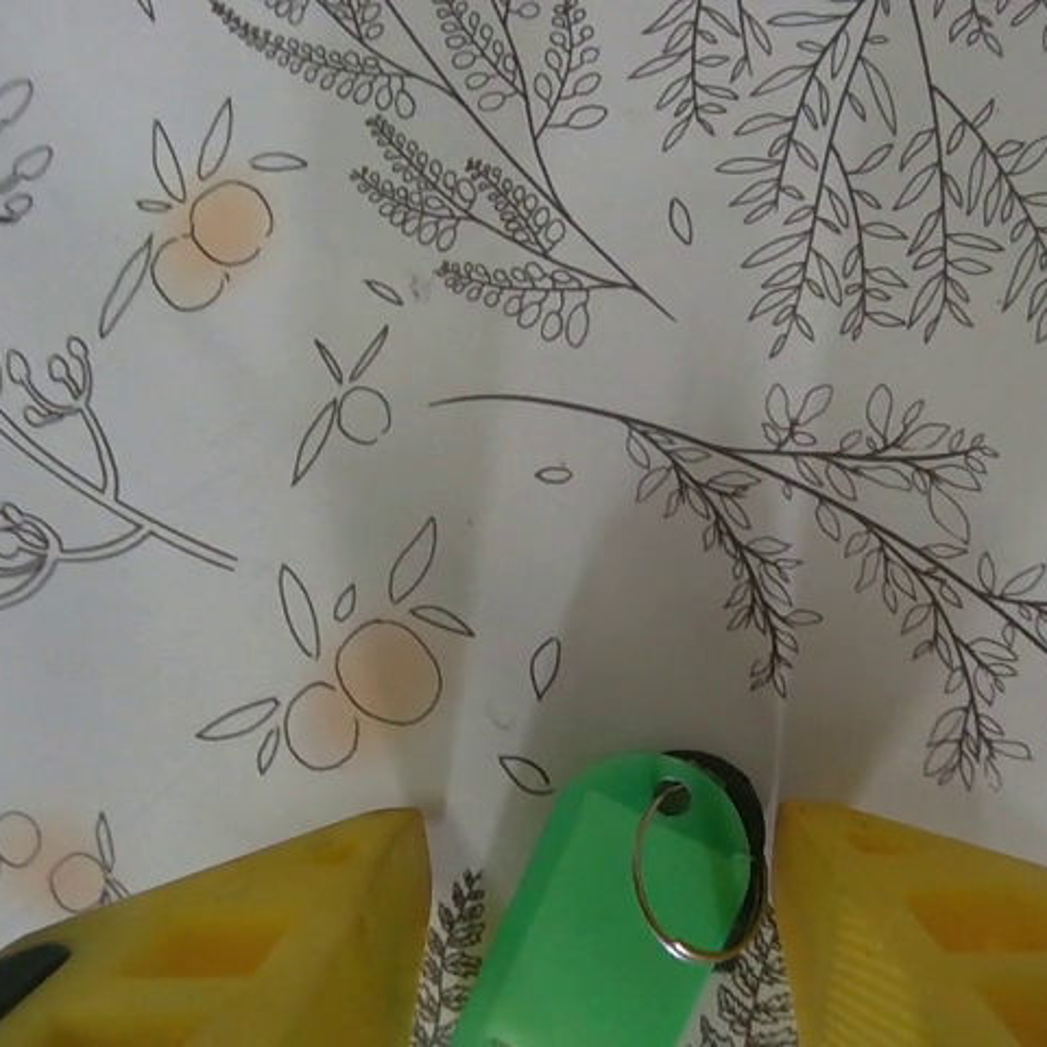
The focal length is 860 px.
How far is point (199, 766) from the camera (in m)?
0.098
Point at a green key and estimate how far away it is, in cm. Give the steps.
Location: (583, 949)
Edge pixels: (522, 882), (710, 972)
Size in the image = √((710 − 522)² + (972 − 882)²) = 208 px
Physical size ≈ 2.2 cm
Distance from the camera = focal length × physical size / size in the image = 860 × 2.2 / 208 = 9.1 cm
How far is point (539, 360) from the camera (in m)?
0.101
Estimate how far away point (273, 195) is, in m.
0.103
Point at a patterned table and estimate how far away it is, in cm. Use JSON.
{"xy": [871, 262], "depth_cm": 10.0}
